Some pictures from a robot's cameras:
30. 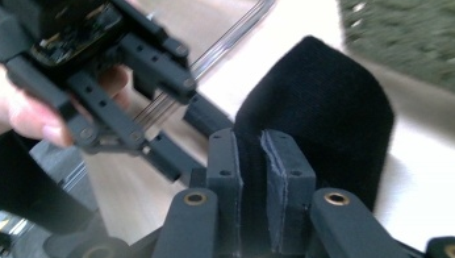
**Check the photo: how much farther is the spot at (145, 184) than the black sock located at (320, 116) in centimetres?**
by 10.7 cm

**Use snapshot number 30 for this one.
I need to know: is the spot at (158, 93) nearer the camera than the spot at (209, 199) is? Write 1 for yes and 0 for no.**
0

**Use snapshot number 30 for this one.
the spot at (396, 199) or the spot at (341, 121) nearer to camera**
That would be the spot at (341, 121).

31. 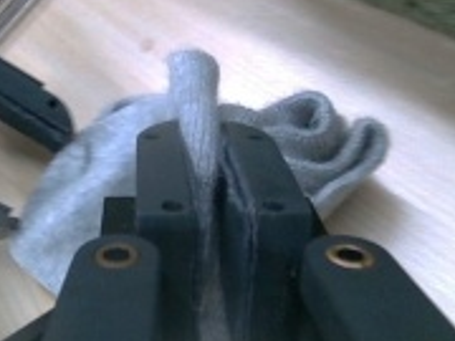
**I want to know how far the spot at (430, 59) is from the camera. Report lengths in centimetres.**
That's 16.3 cm.

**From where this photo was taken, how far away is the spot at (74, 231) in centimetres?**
14.0 cm.

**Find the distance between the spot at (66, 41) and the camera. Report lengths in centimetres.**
Around 21.8 cm.

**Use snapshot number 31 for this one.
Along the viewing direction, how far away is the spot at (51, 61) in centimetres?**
21.7 cm or so.

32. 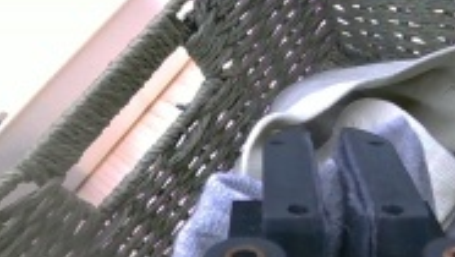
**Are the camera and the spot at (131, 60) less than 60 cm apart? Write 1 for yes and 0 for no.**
1

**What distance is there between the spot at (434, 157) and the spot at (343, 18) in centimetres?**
roughly 11.8 cm

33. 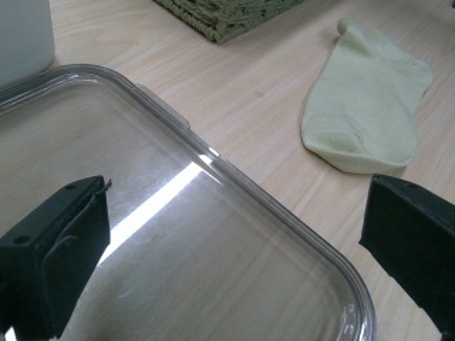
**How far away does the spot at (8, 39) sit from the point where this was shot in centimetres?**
13.6 cm.

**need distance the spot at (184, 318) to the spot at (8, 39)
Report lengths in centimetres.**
About 14.8 cm apart.

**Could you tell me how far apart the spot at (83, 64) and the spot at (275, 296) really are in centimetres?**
I'd say 16.6 cm.

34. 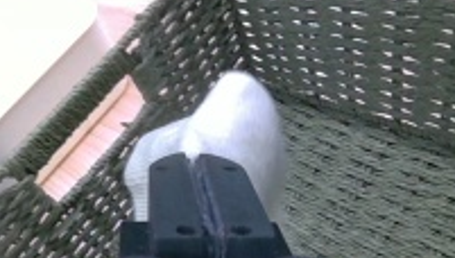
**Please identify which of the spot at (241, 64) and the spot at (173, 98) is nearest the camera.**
That's the spot at (173, 98).

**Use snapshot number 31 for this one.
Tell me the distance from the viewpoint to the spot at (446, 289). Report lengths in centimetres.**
About 13.9 cm.

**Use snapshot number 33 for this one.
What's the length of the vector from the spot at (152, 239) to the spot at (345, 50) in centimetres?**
The distance is about 23.4 cm.

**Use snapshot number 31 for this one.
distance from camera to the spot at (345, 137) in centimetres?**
14.1 cm, roughly.

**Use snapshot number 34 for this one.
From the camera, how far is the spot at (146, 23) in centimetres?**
I'd estimate 27.1 cm.

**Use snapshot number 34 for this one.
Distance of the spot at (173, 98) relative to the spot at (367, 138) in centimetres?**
Close to 12.1 cm.

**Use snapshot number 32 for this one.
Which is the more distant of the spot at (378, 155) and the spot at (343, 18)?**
The spot at (343, 18) is the more distant one.

